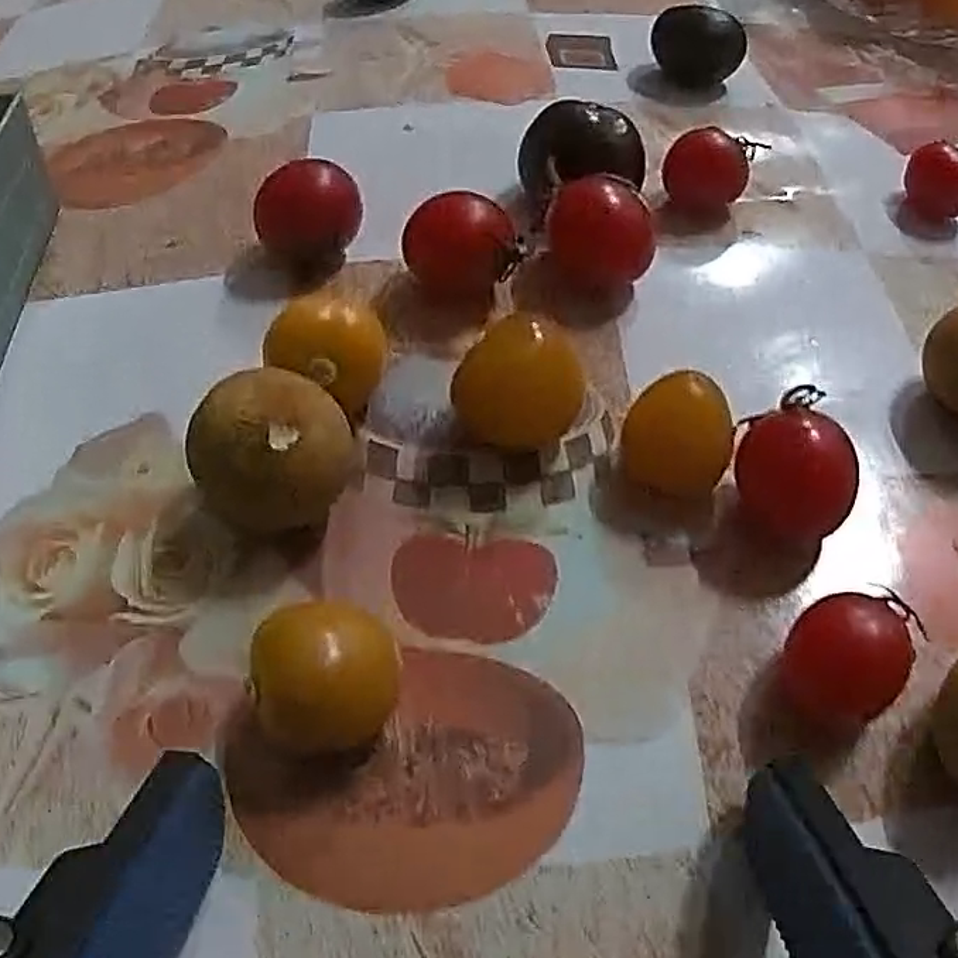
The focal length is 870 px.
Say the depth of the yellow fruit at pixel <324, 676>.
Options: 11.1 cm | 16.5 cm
11.1 cm

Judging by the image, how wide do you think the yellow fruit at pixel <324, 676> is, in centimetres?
2.1 cm

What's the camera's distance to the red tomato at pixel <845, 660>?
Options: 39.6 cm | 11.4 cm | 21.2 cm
11.4 cm

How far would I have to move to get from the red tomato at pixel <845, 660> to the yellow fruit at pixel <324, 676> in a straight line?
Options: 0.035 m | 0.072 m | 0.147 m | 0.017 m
0.072 m

